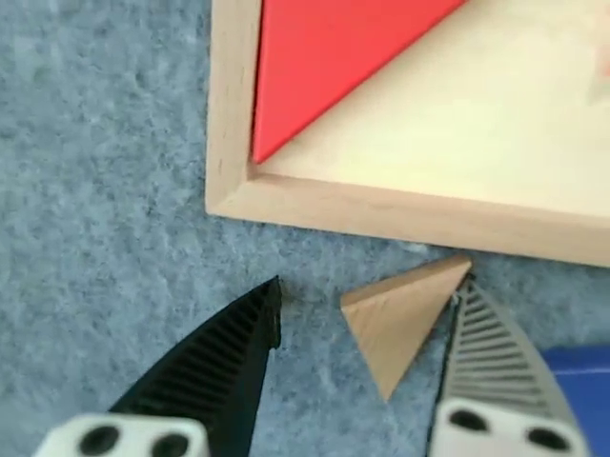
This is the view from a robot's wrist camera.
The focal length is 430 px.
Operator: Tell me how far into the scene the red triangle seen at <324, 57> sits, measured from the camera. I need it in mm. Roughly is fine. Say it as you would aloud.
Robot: eighty-seven millimetres
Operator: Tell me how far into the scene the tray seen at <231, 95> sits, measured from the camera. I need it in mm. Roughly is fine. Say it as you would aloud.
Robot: ninety-two millimetres
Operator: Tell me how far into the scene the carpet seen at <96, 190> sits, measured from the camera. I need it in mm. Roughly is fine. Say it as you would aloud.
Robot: one hundred twelve millimetres
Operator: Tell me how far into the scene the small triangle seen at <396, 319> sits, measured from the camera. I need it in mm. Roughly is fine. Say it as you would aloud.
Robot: one hundred fifteen millimetres
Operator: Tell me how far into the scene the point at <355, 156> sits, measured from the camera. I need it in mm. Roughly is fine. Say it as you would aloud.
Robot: one hundred two millimetres
